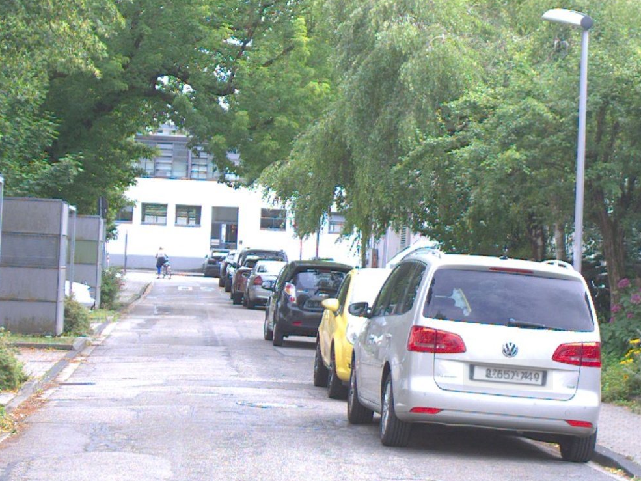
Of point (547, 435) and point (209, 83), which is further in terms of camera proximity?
point (209, 83)

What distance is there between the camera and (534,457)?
61.9ft

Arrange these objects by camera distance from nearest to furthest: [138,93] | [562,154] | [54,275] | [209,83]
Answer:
[562,154] → [54,275] → [209,83] → [138,93]

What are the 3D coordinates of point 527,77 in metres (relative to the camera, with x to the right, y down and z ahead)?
(3.22, -2.53, 35.00)

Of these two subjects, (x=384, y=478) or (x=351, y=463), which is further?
(x=351, y=463)

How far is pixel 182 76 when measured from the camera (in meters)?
61.2

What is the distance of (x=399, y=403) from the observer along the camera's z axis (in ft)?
61.0

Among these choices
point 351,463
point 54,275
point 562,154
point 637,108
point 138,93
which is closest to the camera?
point 351,463

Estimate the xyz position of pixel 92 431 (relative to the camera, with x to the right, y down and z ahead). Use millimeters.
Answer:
(-2004, 1660, 19479)

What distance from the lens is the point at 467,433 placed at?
59.2ft

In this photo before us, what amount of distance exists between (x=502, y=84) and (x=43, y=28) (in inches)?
279

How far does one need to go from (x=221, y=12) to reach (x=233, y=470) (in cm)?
3921

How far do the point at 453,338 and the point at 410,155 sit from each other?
1775 centimetres

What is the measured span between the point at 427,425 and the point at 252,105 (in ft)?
148

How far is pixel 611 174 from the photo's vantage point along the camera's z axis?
1129 inches

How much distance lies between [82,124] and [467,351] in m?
44.5

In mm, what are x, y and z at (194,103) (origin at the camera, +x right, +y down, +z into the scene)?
(-3133, -3382, 55440)

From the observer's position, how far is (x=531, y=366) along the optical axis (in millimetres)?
17714

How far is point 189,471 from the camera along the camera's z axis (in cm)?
1567

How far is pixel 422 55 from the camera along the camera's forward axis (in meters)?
35.0

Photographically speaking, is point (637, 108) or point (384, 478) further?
point (637, 108)

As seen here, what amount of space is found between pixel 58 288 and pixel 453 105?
729 cm

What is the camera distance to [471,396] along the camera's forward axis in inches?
695
